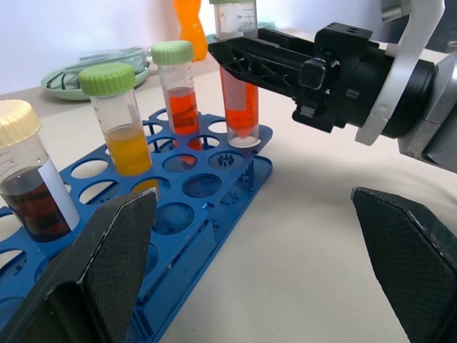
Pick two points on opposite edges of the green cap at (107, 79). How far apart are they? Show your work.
Physical size ≈ 3.2 cm
Opposite edges: (80, 84), (133, 75)
Size in the image = √((133 - 80)² + (84 - 75)²) = 54 px
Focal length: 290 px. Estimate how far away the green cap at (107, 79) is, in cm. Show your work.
Distance from the camera = focal length × physical size / size in the image = 290 × 3.2 / 54 = 17.2 cm
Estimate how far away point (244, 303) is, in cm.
17.1
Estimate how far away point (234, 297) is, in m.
0.17
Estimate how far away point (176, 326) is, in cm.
16.3
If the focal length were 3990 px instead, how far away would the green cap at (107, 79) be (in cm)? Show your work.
Distance from the camera = focal length × physical size / size in the image = 3990 × 3.2 / 54 = 236.4 cm
